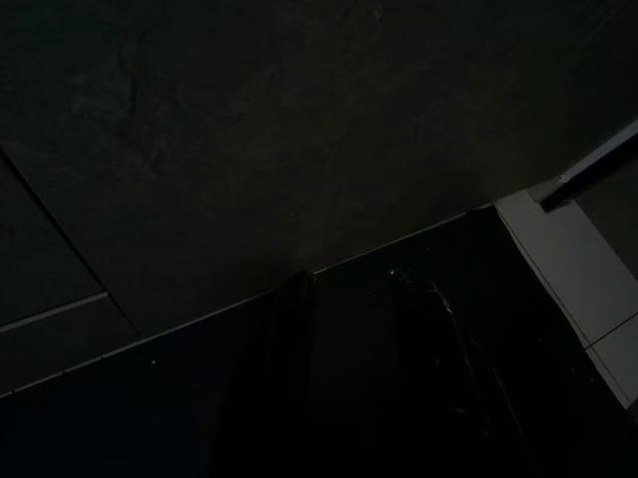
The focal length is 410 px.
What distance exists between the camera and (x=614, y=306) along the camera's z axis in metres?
0.992

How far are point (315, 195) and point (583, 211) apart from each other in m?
0.984

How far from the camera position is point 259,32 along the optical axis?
22.8 centimetres

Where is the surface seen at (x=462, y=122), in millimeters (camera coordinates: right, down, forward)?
(159, -123, 448)

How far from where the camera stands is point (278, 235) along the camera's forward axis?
0.501 metres

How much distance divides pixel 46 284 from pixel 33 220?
0.356 ft

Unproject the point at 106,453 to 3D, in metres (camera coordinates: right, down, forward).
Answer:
(-0.337, 0.350, 0.635)

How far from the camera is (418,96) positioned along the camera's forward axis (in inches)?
14.13

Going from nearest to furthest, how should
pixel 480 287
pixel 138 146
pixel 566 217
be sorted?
pixel 138 146 < pixel 480 287 < pixel 566 217

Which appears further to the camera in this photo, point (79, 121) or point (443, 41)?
point (443, 41)

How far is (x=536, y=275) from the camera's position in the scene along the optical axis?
0.973 metres

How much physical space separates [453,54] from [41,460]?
77.8 cm

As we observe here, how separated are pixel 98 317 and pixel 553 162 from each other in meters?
0.874

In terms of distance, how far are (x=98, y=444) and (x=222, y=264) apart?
1.314ft

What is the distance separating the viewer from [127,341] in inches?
24.92

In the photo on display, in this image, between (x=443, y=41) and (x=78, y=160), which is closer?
(x=78, y=160)

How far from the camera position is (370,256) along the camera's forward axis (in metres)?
0.880

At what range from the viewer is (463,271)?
0.918 m

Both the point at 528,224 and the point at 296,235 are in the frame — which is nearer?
the point at 296,235

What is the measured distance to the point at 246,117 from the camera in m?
0.285

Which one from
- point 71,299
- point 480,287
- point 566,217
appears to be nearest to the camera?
point 71,299

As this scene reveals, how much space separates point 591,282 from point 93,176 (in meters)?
1.124

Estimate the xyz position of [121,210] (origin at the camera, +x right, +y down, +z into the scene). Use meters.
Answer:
(-0.156, -0.018, 0.318)
